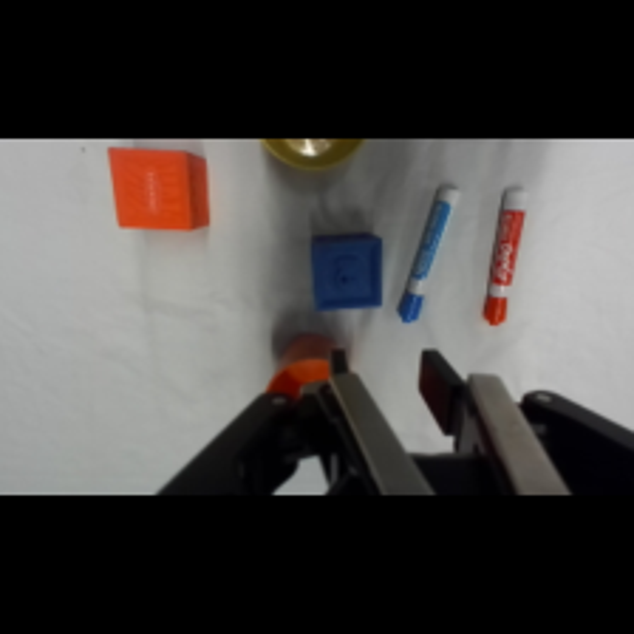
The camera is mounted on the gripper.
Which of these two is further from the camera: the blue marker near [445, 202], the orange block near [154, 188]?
the blue marker
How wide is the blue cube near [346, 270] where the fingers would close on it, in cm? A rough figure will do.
5 cm
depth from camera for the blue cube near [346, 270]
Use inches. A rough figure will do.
11 in
